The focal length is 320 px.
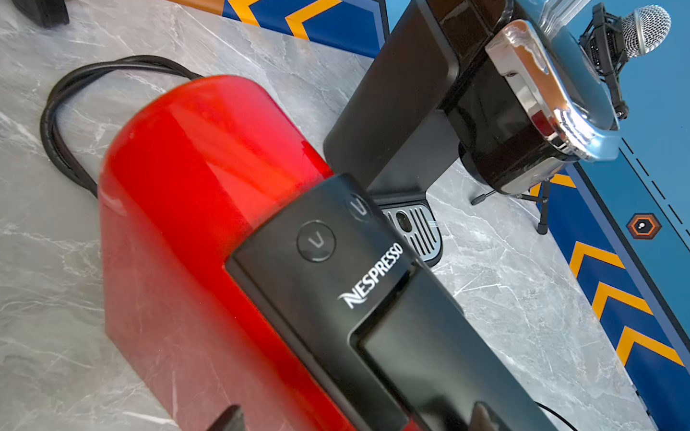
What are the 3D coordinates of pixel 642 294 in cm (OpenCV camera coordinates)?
(52.9, 13.2, 54.0)

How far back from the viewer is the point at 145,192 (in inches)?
4.47

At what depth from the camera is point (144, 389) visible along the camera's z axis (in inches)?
8.76

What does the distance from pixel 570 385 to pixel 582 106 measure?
1.286 feet

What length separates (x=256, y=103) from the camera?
0.13 m

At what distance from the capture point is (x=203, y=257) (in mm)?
108

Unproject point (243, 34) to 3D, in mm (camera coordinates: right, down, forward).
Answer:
(-134, -227, 458)

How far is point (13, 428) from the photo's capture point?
18.9cm

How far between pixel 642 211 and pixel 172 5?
30.64 inches

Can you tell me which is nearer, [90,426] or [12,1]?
[90,426]

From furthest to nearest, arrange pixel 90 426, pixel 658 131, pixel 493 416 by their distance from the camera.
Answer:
1. pixel 658 131
2. pixel 90 426
3. pixel 493 416

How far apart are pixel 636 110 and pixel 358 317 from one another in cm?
71.0

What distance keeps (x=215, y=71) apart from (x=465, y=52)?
0.949 feet

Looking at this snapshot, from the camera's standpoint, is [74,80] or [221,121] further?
[74,80]

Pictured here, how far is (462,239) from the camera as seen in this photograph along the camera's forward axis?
460 mm

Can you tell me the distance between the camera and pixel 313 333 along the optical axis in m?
0.10

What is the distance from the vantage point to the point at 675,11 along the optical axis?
0.52 m

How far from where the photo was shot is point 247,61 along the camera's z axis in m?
0.43

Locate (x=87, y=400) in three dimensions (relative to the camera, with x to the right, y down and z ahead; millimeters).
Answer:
(-165, 112, 208)

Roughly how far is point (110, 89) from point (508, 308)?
522 millimetres

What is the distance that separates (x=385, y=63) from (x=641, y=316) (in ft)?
2.03

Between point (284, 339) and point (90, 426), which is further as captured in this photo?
point (90, 426)

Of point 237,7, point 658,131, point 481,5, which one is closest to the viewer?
point 481,5
